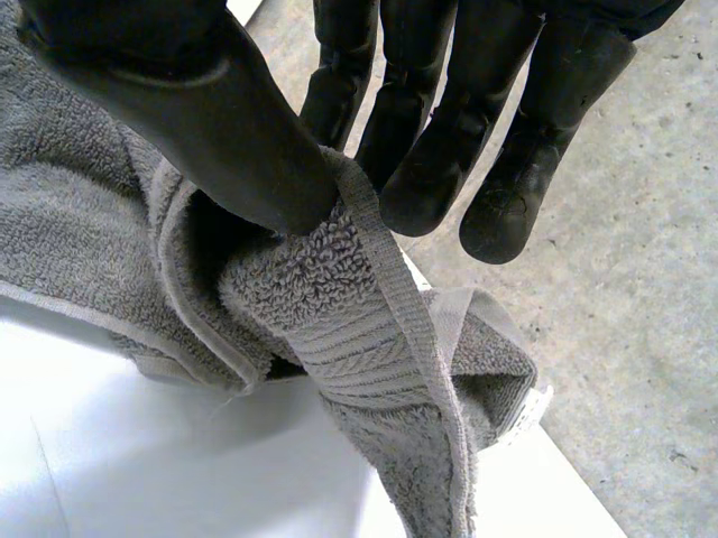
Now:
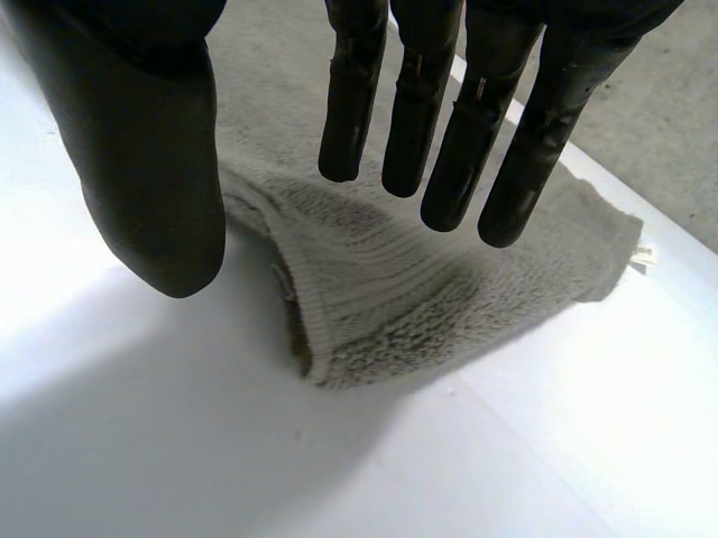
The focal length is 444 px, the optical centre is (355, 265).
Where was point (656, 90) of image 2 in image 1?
[580, 347]
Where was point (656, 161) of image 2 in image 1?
[574, 416]
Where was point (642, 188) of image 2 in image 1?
[558, 438]
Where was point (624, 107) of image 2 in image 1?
[550, 353]
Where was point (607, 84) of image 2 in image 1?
[537, 328]
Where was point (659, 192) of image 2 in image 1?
[573, 447]
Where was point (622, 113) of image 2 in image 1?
[547, 359]
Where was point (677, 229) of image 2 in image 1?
[586, 494]
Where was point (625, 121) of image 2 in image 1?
[549, 367]
